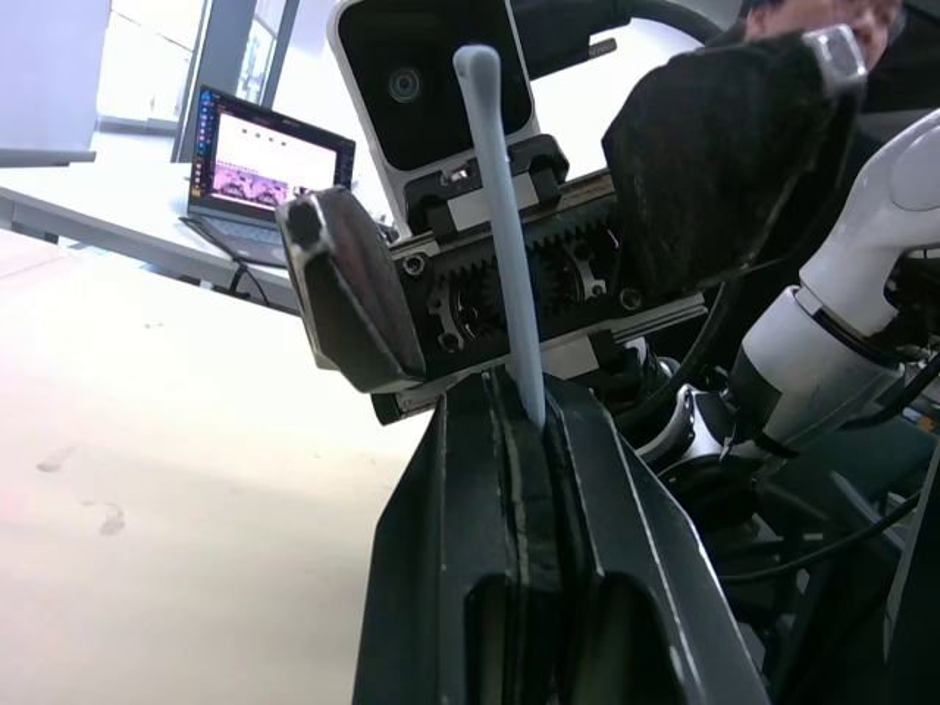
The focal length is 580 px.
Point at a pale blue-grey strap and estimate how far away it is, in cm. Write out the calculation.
Position in the image: (497, 221)
Edge pixels: (473, 45), (543, 425)
Apparent size = sqrt((543 - 473)^2 + (425 - 45)^2) = 386 px
Real size ≈ 4.6 cm
Distance = focal length * real size / apparent size = 580 * 4.6 / 386 = 6.9 cm
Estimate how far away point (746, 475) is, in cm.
30.0
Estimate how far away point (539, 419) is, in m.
0.072
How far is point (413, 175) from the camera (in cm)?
14.8
